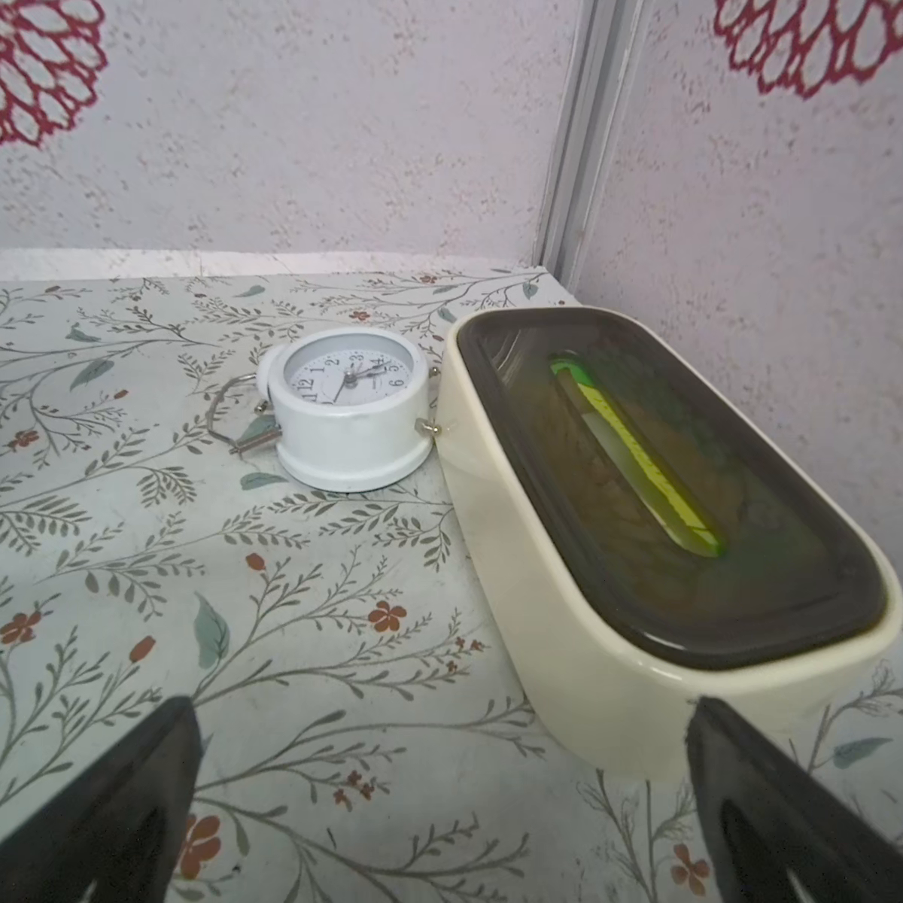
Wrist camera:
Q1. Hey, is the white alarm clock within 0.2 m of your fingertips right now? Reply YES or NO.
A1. YES

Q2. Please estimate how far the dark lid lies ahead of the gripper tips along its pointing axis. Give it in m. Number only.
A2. 0.058

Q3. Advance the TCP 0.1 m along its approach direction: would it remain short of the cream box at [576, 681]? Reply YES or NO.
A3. NO

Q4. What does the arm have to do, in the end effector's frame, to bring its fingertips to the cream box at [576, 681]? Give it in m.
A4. right 0.039, down 0.042, forward 0.045

